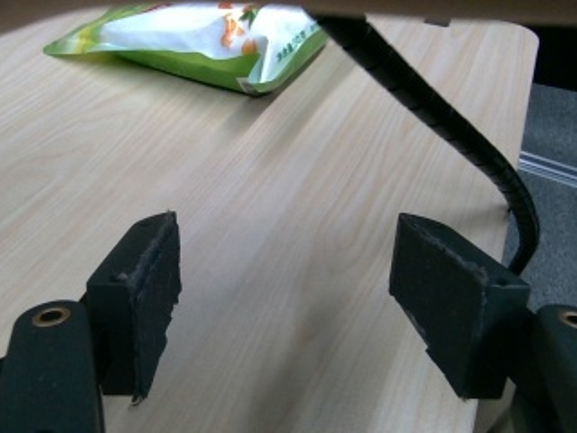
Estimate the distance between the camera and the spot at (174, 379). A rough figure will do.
roughly 15 centimetres
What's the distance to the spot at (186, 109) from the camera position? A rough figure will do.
roughly 26 centimetres
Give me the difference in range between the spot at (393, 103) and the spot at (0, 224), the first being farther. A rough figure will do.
roughly 9 centimetres
